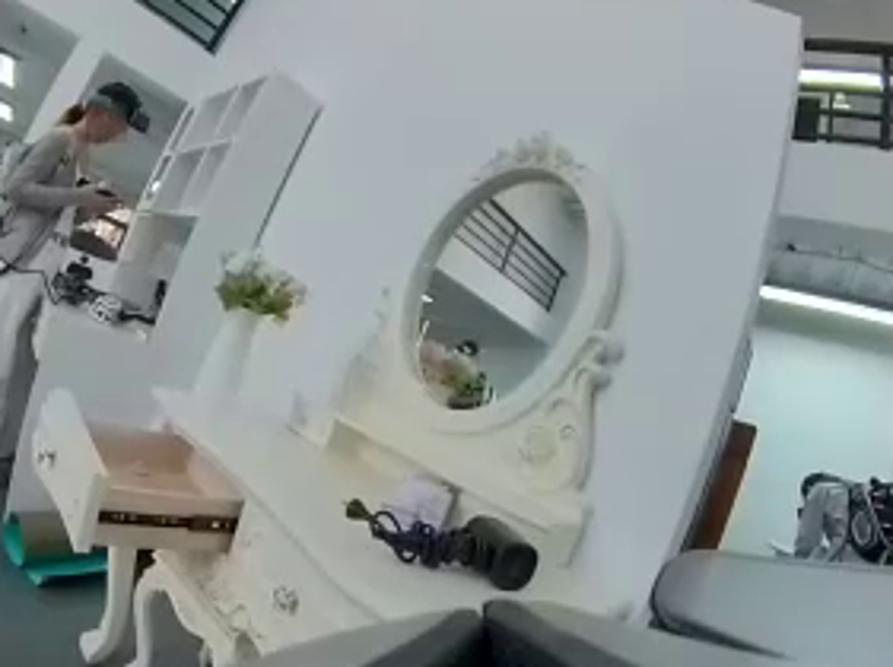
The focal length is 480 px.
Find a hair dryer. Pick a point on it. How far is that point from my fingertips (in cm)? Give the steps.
Where the fingertips would meet: at (504, 579), depth: about 11.0 cm
Hair dryer: at (487, 557), depth: about 60.5 cm
Ahead = object depth - fingertip depth = 60.5 - 11.0 = 49.5 cm
Right of the fingertips: about 1.3 cm
Down from the fingertips: about 20.9 cm
Total distance = sqrt(ahead^2 + right^2 + down^2) = sqrt(49.5^2 + 1.3^2 + 20.9^2) = 53.7 cm
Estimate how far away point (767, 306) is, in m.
3.119
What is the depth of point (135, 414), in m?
1.529
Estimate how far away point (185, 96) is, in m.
3.058
